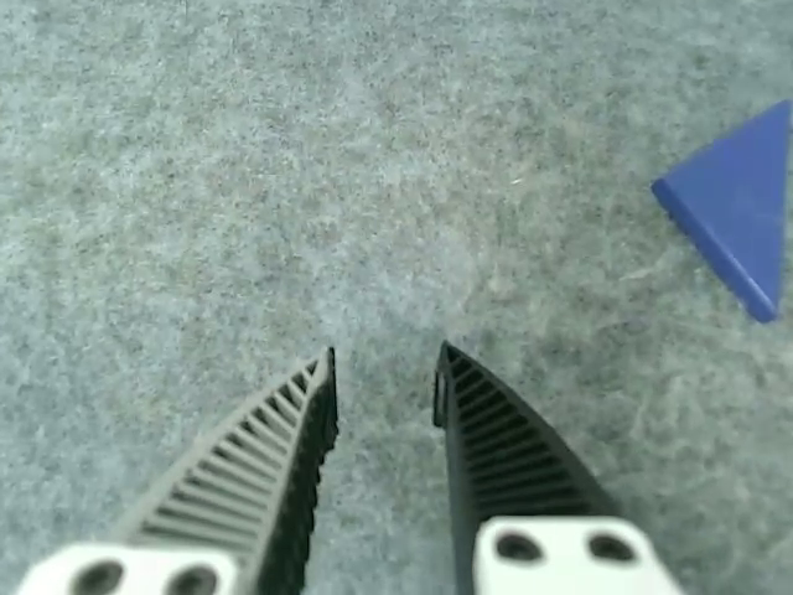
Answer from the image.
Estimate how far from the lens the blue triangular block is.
14.9cm
